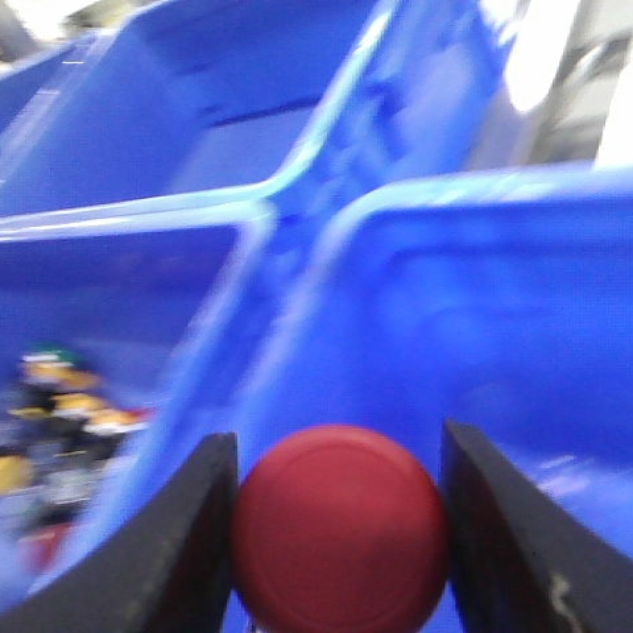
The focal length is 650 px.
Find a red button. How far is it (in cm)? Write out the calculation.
Location: (340, 526)
Edges: (232, 528), (446, 528)
Size in pixels = 446 - 232 = 214 px
Actual size ≈ 3.5 cm
Depth = focal length × actual size / size in pixels = 650 × 3.5 / 214 = 10.6 cm
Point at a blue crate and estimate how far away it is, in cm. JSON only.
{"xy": [139, 293], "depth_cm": 49.6}
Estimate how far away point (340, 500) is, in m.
0.107
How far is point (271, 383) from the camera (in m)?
0.273
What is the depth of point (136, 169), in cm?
76.0
